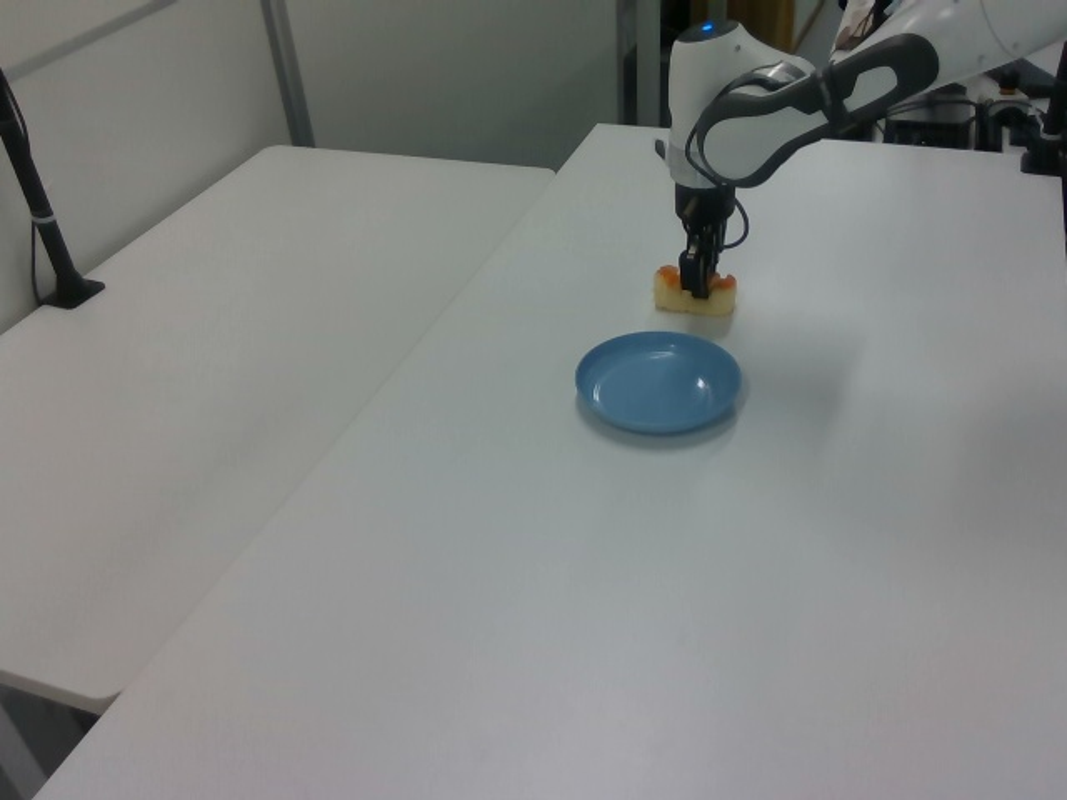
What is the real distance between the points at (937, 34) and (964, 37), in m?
0.02
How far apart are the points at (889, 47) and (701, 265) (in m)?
0.38
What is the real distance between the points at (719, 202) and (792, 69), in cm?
18.8
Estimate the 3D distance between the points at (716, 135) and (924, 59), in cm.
21.5
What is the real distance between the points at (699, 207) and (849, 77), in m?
0.30
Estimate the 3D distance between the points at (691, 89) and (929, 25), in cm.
27.8
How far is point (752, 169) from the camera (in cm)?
107.4
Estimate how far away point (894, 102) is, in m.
0.98
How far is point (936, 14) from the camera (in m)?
0.94
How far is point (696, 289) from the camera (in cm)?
134.0
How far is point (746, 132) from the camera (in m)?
1.05
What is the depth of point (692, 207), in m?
1.25
